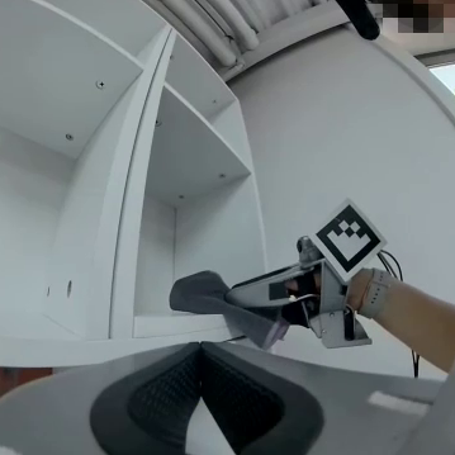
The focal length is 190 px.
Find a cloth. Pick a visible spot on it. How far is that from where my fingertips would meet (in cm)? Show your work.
Where the fingertips would meet: pixel (216, 339), depth ≈ 11.0 cm
Cloth: pixel (200, 293), depth ≈ 25.8 cm
Forward = object depth - fingertip depth = 25.8 - 11.0 = 14.8 cm
Right of the fingertips ≈ -1.1 cm
Down from the fingertips ≈ 0.4 cm
Distance = √(forward² + right² + down²) = √(14.8² + (-1.1)² + 0.4²) = 14.8 cm
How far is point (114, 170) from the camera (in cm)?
14.0
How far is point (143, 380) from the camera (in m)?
0.065
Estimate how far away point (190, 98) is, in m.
0.494
